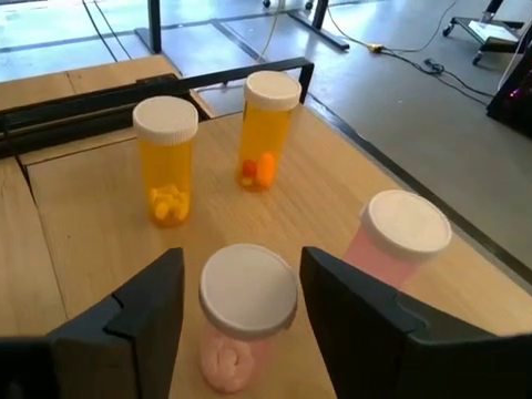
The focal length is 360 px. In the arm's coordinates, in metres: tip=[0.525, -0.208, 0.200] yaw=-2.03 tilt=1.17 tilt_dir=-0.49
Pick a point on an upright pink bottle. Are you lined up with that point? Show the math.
Upright pink bottle: pixel (247, 305)
Where the gripper would land, going straight down: (249, 260)
Error right in the picture: about -0.002 m
Error up in the picture: about -0.019 m
Picture right, in the arm's axes = (cos(yaw), sin(yaw)) = (cos(-2.03), sin(-2.03)) = (-0.443, -0.896)
Picture up, in the arm's axes = (-sin(yaw), cos(yaw)) = (0.896, -0.443)
Move = error right * picture right + error up * picture up = -0.002 * (-0.443, -0.896) + (-0.019) * (0.896, -0.443) = (-0.016, 0.010) m
New position = tip + move = (0.525, -0.208) + (-0.016, 0.010) = (0.509, -0.198) m
Length of the move = sqrt((-0.016)^2 + 0.010^2) = 0.019 m
Lined up (within 0.02 m)? 0.019 < 0.02, so yes
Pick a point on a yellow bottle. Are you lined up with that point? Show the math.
Yellow bottle: pixel (165, 161)
Where the gripper would land, going straight down: (249, 260)
Error right in the picture: about -0.031 m
Error up in the picture: about 0.058 m
Picture right, in the arm's axes = (cos(yaw), sin(yaw)) = (cos(-2.03), sin(-2.03)) = (-0.443, -0.896)
Picture up, in the arm's axes = (-sin(yaw), cos(yaw)) = (0.896, -0.443)
Move = error right * picture right + error up * picture up = -0.031 * (-0.443, -0.896) + 0.058 * (0.896, -0.443) = (0.066, 0.002) m
New position = tip + move = (0.525, -0.208) + (0.066, 0.002) = (0.591, -0.206) m
Length of the move = sqrt(0.066^2 + 0.002^2) = 0.066 m
Lined up (within 0.02 m)? 0.066 >= 0.02, so no
